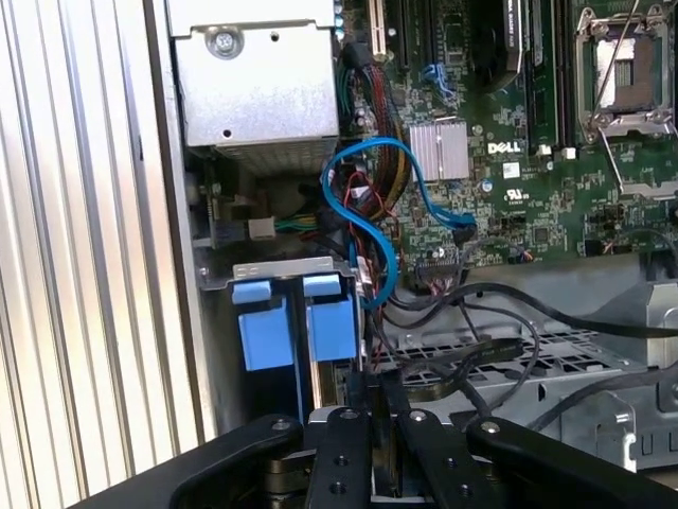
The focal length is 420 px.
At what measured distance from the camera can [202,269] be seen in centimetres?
18.4

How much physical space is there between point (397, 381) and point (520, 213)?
242 millimetres

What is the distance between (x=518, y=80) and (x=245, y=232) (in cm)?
25.2

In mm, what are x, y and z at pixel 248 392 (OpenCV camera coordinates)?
(-58, 86, 270)

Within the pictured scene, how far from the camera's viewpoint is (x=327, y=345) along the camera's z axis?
190 millimetres

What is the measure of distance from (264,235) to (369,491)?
0.173m

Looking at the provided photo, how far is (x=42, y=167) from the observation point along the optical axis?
0.318 metres

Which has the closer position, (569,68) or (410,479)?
(410,479)

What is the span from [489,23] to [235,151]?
0.197 metres

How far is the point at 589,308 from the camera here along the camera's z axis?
0.357 meters

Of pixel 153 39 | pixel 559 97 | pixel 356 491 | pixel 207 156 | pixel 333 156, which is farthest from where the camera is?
pixel 559 97

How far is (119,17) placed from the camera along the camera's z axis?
1.033 ft

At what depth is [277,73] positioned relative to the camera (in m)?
0.169

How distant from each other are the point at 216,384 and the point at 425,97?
0.821 feet

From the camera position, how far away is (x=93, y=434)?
1.108 ft

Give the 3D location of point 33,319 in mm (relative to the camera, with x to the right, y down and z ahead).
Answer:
(-240, 47, 326)

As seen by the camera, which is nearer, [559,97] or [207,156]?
[207,156]

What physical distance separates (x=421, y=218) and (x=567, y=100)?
0.460 ft

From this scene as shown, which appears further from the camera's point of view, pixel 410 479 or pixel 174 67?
pixel 174 67

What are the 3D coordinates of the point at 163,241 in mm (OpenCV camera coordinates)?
(-139, -15, 334)

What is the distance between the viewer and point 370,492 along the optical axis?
7.6cm

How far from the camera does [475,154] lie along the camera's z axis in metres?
0.325

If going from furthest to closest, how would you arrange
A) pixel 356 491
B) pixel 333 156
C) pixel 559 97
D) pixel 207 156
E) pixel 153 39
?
pixel 559 97
pixel 333 156
pixel 207 156
pixel 153 39
pixel 356 491
